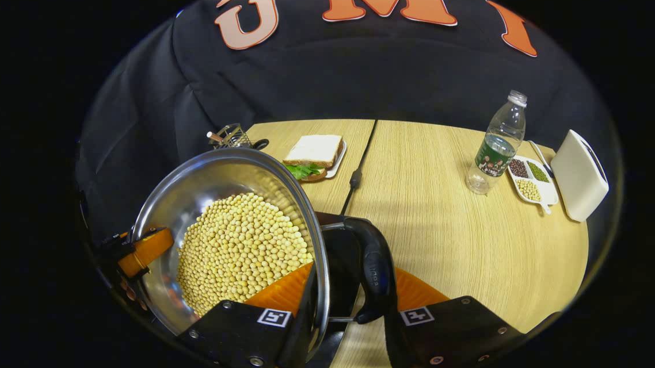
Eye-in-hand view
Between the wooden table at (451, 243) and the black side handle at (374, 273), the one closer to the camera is the black side handle.
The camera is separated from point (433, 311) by 53 mm.
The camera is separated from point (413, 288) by 86 mm.
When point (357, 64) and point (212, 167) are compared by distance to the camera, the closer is point (212, 167).
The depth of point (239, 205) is 211 mm.
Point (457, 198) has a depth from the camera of 269 mm.
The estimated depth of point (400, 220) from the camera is 270 mm.
